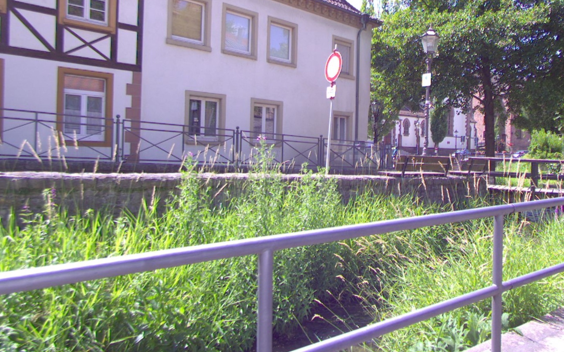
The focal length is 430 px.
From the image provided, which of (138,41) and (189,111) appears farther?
(189,111)

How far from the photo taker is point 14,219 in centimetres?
426

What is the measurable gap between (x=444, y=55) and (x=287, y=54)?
732cm

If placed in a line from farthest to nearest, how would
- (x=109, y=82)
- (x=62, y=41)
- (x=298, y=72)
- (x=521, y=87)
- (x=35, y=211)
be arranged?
(x=521, y=87) > (x=298, y=72) > (x=109, y=82) > (x=62, y=41) > (x=35, y=211)

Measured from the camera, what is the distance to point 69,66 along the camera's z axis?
1146cm

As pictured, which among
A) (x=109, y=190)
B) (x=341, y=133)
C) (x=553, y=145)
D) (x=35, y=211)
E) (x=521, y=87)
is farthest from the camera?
(x=553, y=145)

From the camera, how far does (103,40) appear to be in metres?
11.9

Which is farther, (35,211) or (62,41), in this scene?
(62,41)

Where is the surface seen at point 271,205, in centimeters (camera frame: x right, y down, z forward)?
(-12, 35, 557)

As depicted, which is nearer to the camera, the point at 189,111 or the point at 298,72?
the point at 189,111

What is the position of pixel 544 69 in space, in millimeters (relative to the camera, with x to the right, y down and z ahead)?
(12996, -5027, 19903)

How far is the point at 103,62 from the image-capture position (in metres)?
11.9

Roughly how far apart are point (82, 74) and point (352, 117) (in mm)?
10153

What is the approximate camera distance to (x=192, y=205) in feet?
17.4

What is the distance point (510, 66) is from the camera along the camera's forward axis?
63.6ft

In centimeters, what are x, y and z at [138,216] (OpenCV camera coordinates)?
(-168, 45, 539)

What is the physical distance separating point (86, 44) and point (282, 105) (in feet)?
21.2

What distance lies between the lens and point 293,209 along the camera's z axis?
20.7 feet

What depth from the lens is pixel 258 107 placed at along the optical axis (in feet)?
51.0

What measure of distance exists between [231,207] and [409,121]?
224 ft

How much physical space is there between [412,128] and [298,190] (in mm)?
68397

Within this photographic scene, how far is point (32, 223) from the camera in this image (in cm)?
493

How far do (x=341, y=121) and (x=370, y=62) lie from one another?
4.33m
